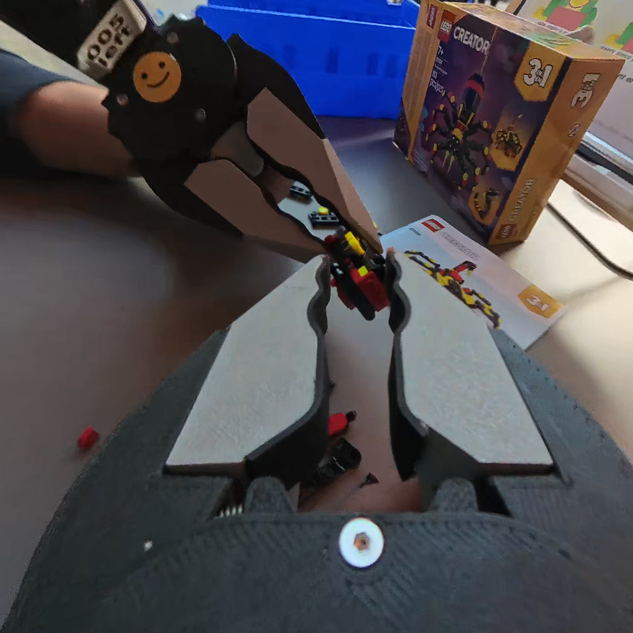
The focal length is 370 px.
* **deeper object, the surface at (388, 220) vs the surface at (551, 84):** surface at (388, 220)
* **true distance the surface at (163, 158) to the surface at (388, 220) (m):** 0.182
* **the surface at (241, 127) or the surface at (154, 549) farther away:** surface at (241, 127)
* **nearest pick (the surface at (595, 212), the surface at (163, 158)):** surface at (163, 158)
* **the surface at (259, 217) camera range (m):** 0.189
